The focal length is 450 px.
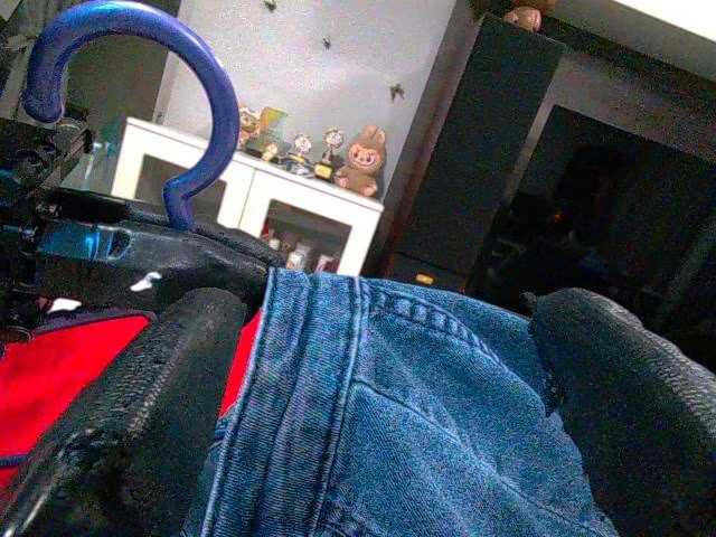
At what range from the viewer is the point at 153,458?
6.2 cm

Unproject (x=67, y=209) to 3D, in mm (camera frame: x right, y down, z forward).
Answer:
(-102, -19, 159)

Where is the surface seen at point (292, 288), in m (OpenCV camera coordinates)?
(-0.023, 0.009, 0.159)

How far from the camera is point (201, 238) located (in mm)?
162

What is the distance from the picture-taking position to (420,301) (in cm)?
15.5

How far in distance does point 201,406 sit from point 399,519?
0.067 metres

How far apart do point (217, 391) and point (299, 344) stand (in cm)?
5.0

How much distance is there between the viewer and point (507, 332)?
163 millimetres

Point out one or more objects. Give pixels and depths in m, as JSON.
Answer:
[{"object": "curved hook", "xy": [114, 19], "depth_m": 0.110}]

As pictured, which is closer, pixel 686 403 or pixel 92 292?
pixel 686 403

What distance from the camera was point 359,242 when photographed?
4.045 feet

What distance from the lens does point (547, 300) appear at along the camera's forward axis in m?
0.099

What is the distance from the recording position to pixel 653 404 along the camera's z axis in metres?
0.066

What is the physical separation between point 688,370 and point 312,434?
0.085 meters

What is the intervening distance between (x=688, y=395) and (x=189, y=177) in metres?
0.145

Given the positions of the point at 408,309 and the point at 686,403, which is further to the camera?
the point at 408,309

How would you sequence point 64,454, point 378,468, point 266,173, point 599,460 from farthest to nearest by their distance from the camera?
1. point 266,173
2. point 378,468
3. point 599,460
4. point 64,454

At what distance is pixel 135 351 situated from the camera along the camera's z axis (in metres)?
0.070
